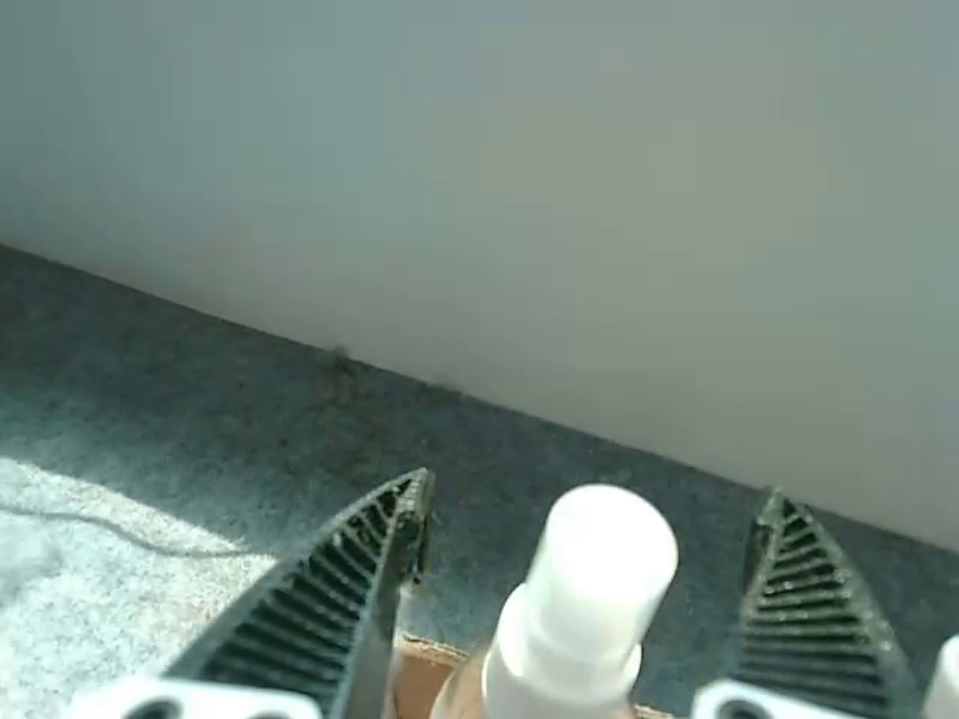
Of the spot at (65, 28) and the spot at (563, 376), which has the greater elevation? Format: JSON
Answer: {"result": "spot at (65, 28)"}
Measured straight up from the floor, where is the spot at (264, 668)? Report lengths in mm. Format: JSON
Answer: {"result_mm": 139}
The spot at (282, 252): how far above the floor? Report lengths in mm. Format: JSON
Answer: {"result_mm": 48}
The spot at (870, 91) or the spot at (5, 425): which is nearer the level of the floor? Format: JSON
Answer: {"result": "spot at (5, 425)"}
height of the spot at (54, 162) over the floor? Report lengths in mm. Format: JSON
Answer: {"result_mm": 63}
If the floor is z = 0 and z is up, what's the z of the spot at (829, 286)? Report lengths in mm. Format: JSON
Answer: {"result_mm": 99}
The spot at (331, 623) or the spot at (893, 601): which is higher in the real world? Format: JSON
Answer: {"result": "spot at (331, 623)"}
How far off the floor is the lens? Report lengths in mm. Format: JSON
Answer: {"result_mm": 216}
